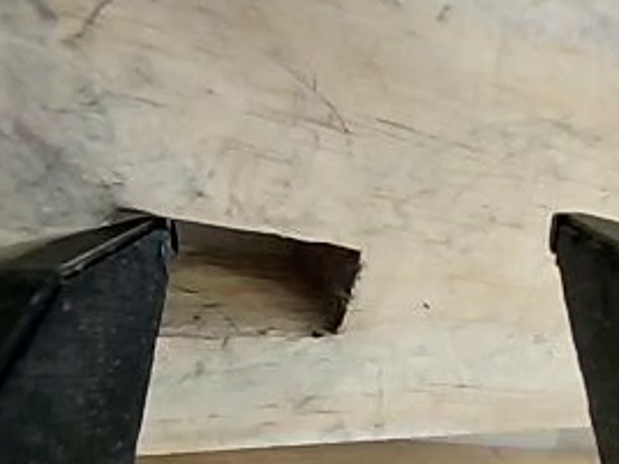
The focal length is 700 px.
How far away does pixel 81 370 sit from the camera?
0.249ft

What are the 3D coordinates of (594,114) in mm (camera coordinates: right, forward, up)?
(51, 119, 21)

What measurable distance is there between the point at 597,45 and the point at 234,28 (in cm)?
6.5

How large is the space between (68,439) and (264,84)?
0.159ft

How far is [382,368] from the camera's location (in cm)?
11.8

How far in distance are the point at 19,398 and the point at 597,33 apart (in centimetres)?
10.2

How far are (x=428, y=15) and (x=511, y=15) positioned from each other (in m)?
0.016

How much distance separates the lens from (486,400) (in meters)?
0.132

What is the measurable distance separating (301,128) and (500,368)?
6.3 cm

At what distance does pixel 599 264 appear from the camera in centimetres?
8.3

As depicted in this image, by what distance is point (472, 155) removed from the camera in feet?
0.361

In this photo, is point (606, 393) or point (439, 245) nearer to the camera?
point (606, 393)

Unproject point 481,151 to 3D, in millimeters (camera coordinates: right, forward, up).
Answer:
(28, 111, 13)

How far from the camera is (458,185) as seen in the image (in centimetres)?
11.1

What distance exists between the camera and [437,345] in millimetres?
122

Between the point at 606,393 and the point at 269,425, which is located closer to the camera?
the point at 606,393

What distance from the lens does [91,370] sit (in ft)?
0.255

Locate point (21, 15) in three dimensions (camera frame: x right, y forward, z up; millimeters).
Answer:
(-32, 79, 24)

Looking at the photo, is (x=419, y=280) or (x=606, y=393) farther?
(x=419, y=280)

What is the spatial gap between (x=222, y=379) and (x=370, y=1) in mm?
58

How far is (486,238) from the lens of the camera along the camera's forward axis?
11.7 centimetres
